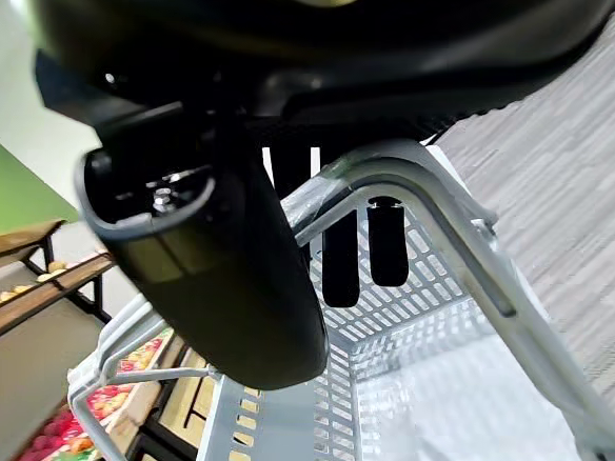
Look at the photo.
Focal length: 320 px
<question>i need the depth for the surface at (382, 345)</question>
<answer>380 mm</answer>
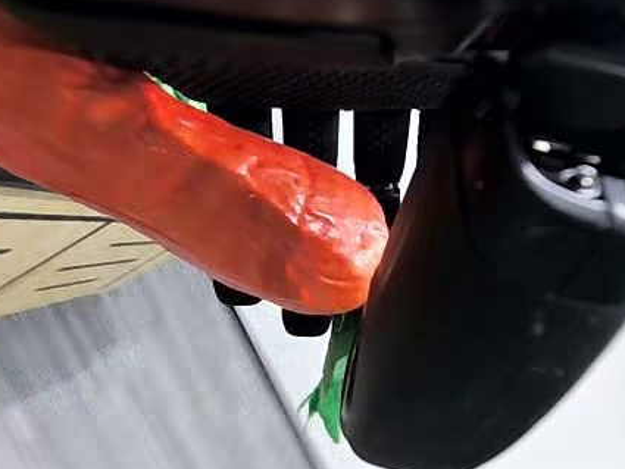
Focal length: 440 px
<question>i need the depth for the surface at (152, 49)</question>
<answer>68 mm</answer>
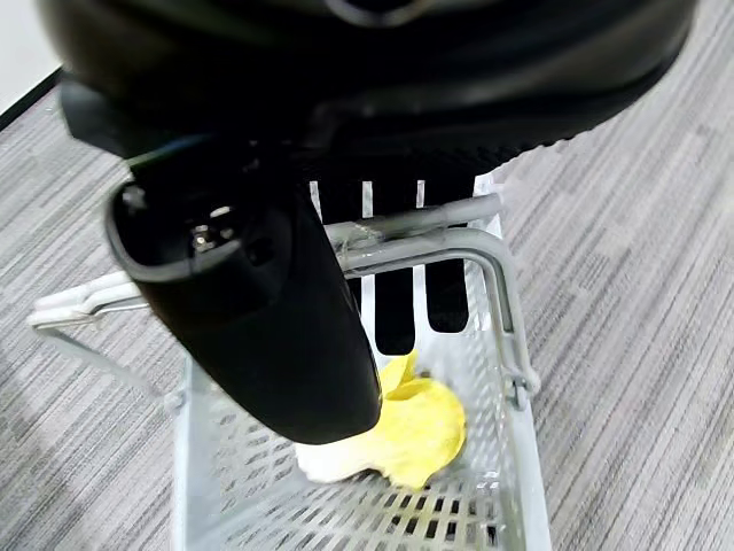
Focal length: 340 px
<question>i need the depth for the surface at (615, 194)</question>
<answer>703 mm</answer>
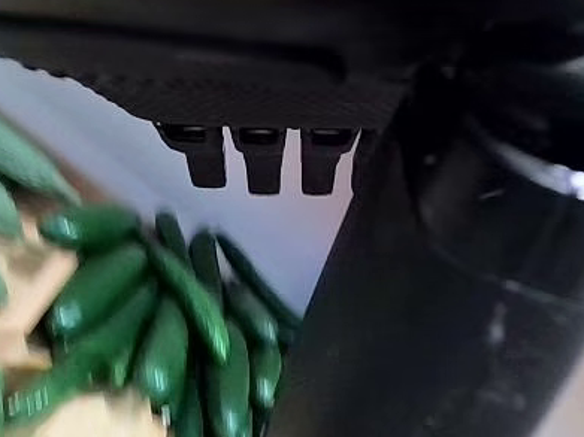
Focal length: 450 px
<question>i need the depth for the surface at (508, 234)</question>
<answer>49 mm</answer>
